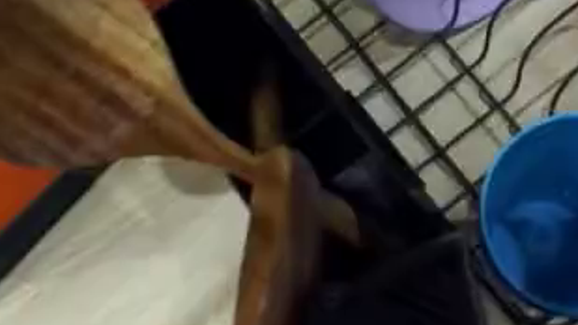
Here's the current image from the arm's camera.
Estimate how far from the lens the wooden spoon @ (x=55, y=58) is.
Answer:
Around 234 mm.
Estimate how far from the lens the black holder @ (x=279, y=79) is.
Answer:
Around 319 mm.
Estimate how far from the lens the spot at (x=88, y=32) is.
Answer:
Around 234 mm.
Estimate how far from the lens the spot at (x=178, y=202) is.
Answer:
Around 408 mm.
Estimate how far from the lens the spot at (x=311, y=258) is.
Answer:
Around 163 mm.
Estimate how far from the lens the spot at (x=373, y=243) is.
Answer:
Around 306 mm.
